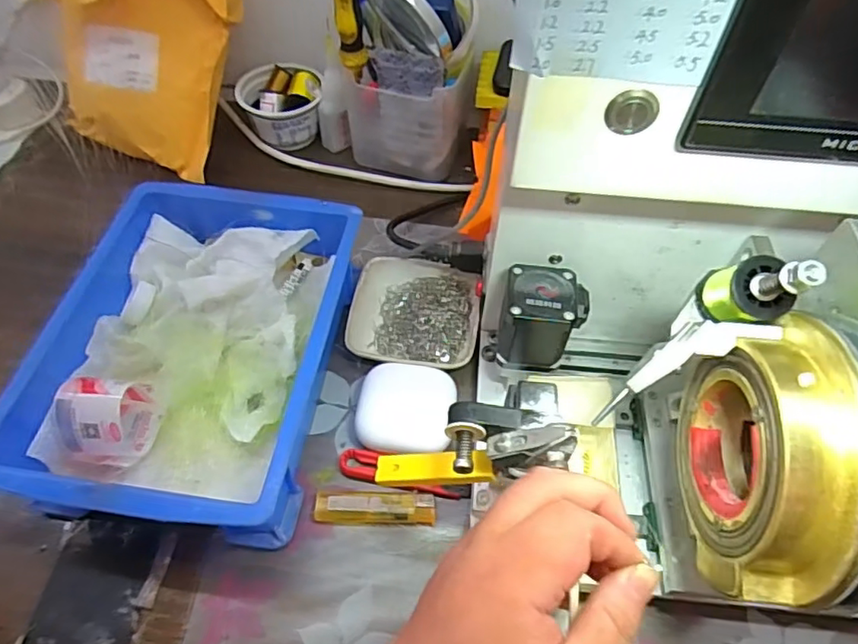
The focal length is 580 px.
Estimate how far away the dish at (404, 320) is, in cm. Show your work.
Endpoints: (348, 313), (479, 313)
Actual size ~ 10.4 cm
Size in the image = 479 - 348 = 131 px
Depth = focal length * actual size / size in the image = 580 * 10.4 / 131 = 46.0 cm
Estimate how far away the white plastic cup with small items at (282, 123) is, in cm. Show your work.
Endpoints: (282, 63), (283, 151)
Actual size ~ 8.6 cm
Size in the image = sqrt((283 - 282)**2 + (151 - 63)**2) = 88 px
Depth = focal length * actual size / size in the image = 580 * 8.6 / 88 = 56.7 cm
